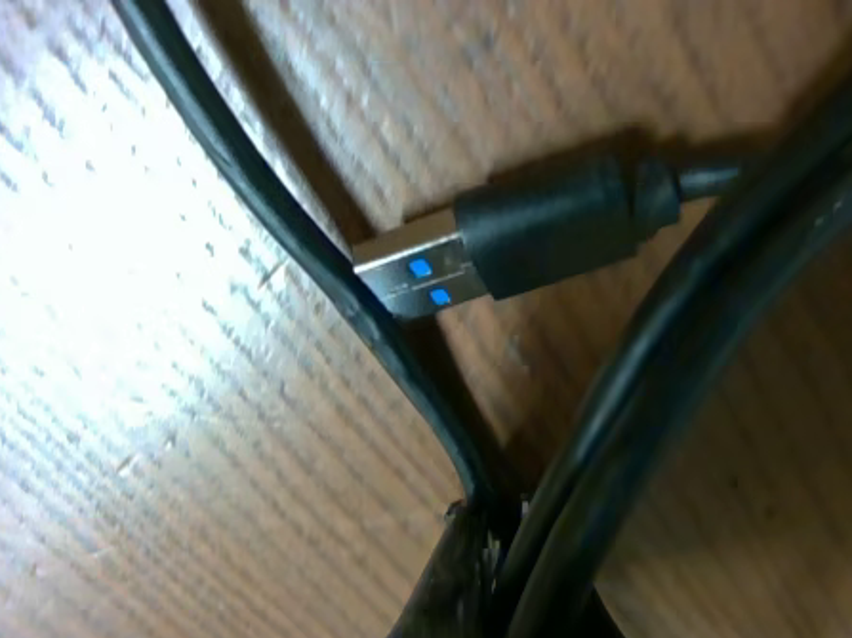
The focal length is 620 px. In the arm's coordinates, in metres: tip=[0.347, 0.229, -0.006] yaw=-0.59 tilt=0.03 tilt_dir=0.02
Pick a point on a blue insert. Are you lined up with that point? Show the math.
Blue insert: pixel (420, 269)
Where the gripper would land: (486, 548)
Offset right in the image ≈ -0.008 m
Offset up in the image ≈ 0.048 m
Image right, in the arm's axes = (cos(yaw), sin(yaw)) = (cos(-0.59), sin(-0.59)) = (0.831, -0.556)
Image up, in the arm's axes = (-sin(yaw), cos(yaw)) = (0.556, 0.831)
Move = offset right * image right + offset up * image up = -0.008 * (0.831, -0.556) + 0.048 * (0.556, 0.831) = (0.020, 0.044) m
New position = tip + move = (0.347, 0.229) + (0.020, 0.044) = (0.367, 0.273) m
Length of the move = sqrt(0.020^2 + 0.044^2) = 0.048 m
Lined up (within 0.02 m)? 0.048 >= 0.02, so no
